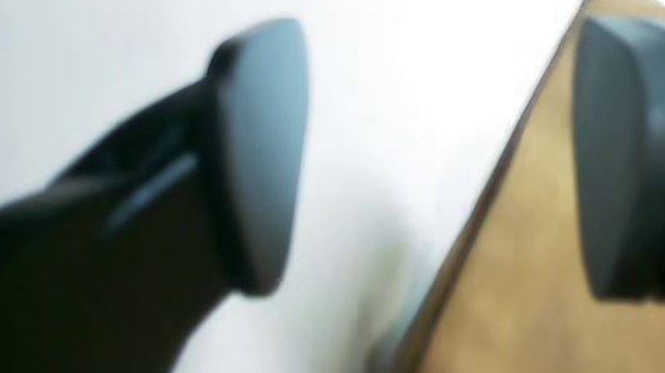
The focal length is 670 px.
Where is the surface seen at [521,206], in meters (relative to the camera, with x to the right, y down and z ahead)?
(0.053, 0.006, 0.182)

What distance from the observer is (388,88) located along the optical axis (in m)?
0.189

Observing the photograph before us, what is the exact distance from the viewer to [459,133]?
0.611 feet

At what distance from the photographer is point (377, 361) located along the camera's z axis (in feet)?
0.596

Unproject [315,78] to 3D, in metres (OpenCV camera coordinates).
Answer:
(-0.004, -0.031, 0.191)

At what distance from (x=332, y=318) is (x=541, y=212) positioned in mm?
63

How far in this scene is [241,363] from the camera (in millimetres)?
184

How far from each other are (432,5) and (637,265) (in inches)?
4.85

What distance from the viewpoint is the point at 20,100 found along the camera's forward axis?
196 millimetres

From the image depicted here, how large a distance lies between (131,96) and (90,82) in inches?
0.47

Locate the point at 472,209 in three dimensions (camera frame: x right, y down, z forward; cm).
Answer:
(3.9, 0.6, 18.4)

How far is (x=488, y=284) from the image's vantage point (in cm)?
18.1

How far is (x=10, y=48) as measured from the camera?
198 mm

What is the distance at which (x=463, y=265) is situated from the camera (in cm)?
18.3

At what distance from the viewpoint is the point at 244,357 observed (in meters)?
0.184
